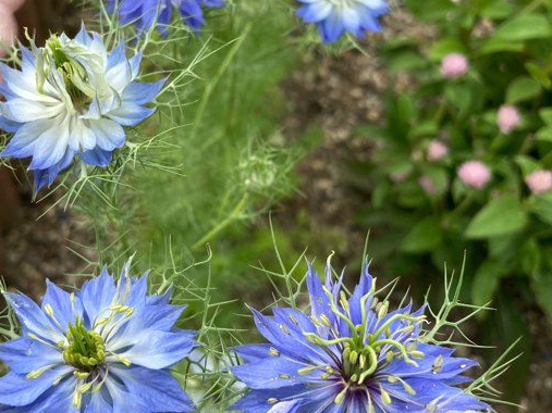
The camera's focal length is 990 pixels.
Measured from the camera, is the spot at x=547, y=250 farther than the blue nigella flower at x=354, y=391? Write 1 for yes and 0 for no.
1

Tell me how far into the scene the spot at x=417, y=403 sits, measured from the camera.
7.6 in

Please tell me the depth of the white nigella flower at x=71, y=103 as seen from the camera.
8.5 in

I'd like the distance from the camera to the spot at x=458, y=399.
7.6 in

